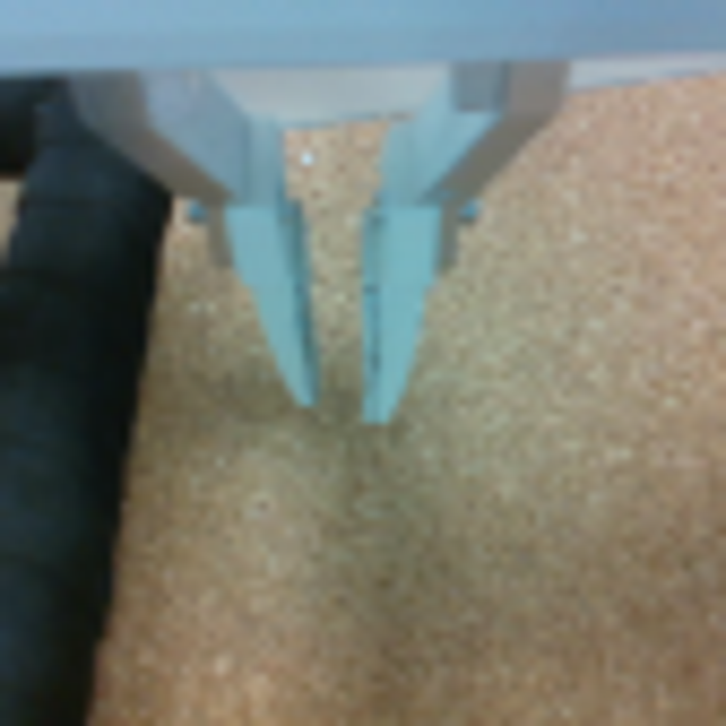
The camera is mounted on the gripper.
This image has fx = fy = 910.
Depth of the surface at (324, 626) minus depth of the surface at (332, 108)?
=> Something like -142 mm.
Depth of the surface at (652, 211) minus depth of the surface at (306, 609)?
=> Something like 77 mm.
